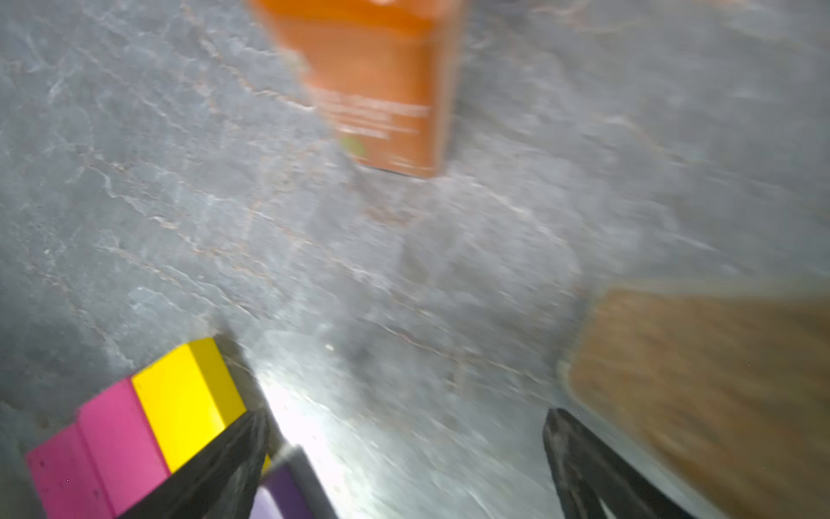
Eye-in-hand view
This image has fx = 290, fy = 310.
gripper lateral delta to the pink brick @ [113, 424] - left: 12.4 centimeters
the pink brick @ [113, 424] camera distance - 12.2 centimeters
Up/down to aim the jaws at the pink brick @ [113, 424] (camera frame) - down
